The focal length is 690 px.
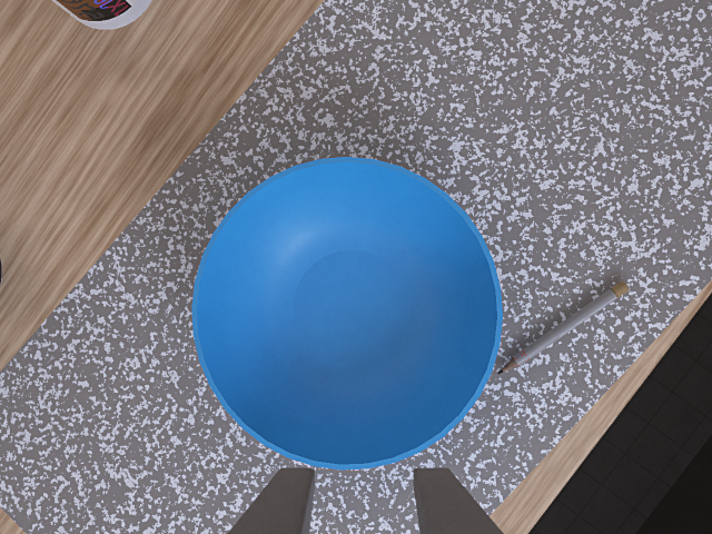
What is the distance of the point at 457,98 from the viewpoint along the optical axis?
43.6 centimetres

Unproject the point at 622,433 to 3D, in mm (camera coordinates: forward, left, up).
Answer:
(1058, -405, -253)

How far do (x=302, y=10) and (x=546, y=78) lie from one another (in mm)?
162

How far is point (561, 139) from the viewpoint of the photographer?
16.92 inches

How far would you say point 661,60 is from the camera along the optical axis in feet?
1.40

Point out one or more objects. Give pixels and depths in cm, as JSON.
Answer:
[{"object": "bowl", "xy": [347, 313], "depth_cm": 43.5}, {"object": "pen", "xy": [566, 326], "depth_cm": 42.0}]

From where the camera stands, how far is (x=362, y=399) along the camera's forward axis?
1.394ft

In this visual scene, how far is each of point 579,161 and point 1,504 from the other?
0.44m

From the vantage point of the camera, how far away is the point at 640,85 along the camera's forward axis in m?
0.43

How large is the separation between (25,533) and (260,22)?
37.1 centimetres

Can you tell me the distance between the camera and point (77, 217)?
45.7cm

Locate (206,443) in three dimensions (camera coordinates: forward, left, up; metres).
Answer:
(0.445, 0.097, -0.114)

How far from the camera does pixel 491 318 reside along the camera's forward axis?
1.264ft

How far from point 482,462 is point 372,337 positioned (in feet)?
0.34

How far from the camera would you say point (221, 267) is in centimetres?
40.7
